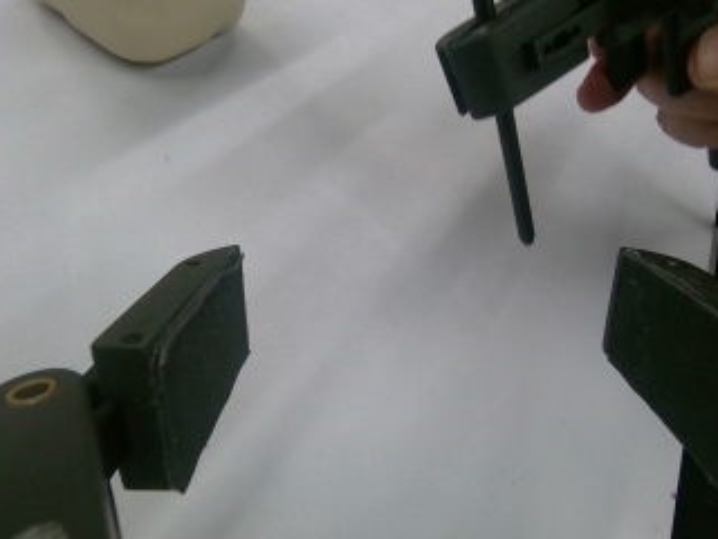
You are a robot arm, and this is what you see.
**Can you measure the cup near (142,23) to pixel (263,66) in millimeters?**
67

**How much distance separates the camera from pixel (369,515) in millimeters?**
163

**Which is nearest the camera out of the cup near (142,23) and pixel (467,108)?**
pixel (467,108)

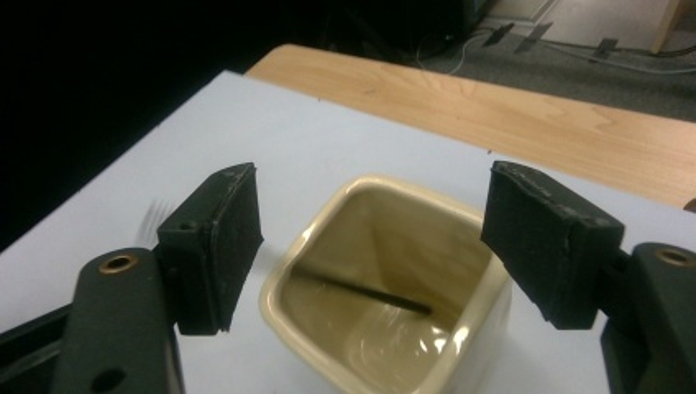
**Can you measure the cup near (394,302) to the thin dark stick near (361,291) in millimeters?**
26

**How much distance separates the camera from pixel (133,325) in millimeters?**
54

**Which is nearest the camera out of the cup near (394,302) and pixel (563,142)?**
cup near (394,302)

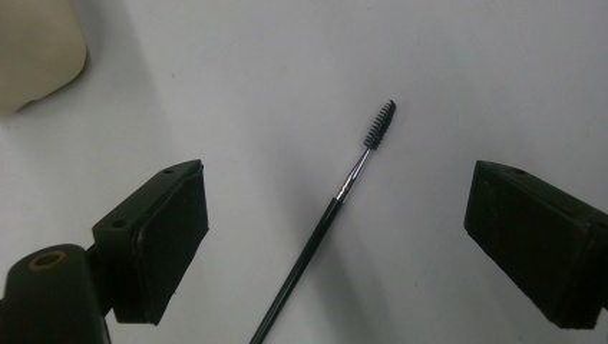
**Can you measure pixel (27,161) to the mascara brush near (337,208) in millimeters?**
187

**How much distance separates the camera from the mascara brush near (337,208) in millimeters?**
159

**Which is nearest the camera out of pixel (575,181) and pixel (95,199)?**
pixel (575,181)

